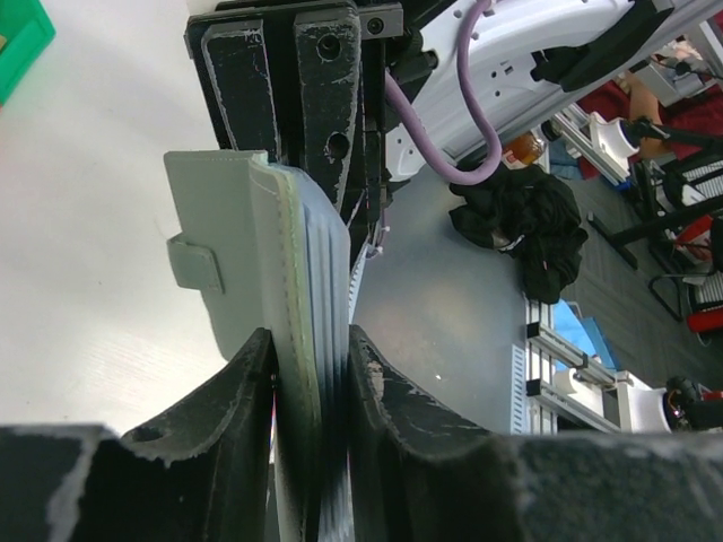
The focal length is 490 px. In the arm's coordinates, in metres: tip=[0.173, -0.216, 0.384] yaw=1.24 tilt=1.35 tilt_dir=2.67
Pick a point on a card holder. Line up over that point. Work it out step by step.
Card holder: pixel (245, 259)
Where the gripper would land: (91, 442)
Offset right in the image ≈ -0.019 m (as if seen from straight overhead; perspective puts the point's pixel right of the landing spot)
Offset up in the image ≈ 0.022 m
Image right, in the arm's axes = (cos(yaw), sin(yaw)) = (cos(1.24), sin(1.24)) = (0.325, 0.946)
Image up, in the arm's axes = (-sin(yaw), cos(yaw)) = (-0.946, 0.325)
Move = offset right × image right + offset up × image up = -0.019 × (0.325, 0.946) + 0.022 × (-0.946, 0.325) = (-0.027, -0.011) m
Target = tip + move = (0.173, -0.216) + (-0.027, -0.011) = (0.146, -0.227) m
Length of the move = √((-0.027)² + (-0.011)²) = 0.029 m
Lined up already (within 0.02 m)? 0.029 ≥ 0.02, so no
